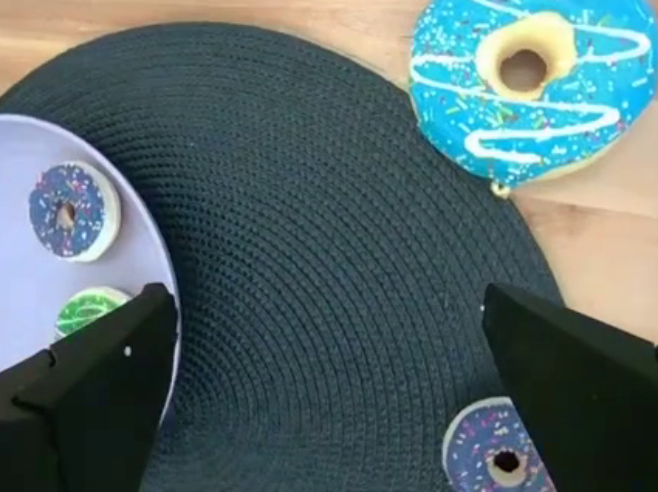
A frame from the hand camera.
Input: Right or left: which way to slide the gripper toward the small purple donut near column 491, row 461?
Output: right
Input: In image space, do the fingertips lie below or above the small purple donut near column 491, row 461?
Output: above
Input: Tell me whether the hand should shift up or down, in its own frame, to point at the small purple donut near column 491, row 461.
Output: down
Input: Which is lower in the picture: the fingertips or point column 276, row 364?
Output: point column 276, row 364
